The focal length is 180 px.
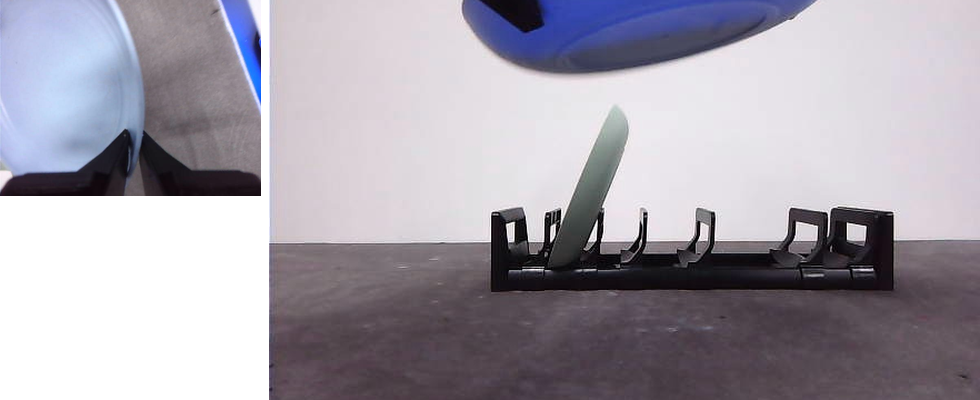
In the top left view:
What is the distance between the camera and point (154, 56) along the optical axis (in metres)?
0.306

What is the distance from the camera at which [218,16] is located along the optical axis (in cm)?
24.8

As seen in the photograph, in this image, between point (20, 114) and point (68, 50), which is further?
point (20, 114)

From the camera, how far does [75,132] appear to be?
182 millimetres

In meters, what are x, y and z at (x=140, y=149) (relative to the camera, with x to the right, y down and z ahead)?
(0.004, 0.031, 0.113)

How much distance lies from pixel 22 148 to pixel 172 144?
0.692ft

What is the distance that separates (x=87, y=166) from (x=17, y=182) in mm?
32

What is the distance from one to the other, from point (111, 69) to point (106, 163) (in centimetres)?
9.3

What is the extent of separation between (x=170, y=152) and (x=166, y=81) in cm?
11.8

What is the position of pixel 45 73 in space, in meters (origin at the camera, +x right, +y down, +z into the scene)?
(-0.082, -0.022, 0.172)

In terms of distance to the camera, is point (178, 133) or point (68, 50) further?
point (178, 133)

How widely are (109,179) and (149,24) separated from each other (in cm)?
28.0

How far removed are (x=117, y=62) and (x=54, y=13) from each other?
0.065 meters

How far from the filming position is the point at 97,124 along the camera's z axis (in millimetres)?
173

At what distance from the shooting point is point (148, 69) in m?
0.315

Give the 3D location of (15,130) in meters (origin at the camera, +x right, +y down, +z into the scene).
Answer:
(-0.122, 0.033, 0.193)

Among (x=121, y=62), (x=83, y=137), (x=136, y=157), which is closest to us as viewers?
(x=136, y=157)

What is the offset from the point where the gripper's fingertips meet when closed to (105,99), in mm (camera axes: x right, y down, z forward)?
(-25, -26, 33)

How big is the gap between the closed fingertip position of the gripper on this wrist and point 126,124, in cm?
2.8

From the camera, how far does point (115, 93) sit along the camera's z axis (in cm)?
16.2

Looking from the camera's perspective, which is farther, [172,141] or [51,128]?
[172,141]

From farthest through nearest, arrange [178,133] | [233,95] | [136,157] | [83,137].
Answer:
1. [178,133]
2. [233,95]
3. [83,137]
4. [136,157]

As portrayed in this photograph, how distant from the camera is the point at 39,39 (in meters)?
0.162

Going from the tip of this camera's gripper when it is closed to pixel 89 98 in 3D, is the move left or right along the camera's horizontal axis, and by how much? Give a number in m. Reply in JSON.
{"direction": "left", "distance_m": 0.040}

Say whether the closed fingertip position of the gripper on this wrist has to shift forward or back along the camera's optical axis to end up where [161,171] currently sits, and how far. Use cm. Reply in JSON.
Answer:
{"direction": "back", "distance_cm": 5.4}

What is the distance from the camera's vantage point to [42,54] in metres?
0.167

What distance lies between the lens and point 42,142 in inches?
7.52
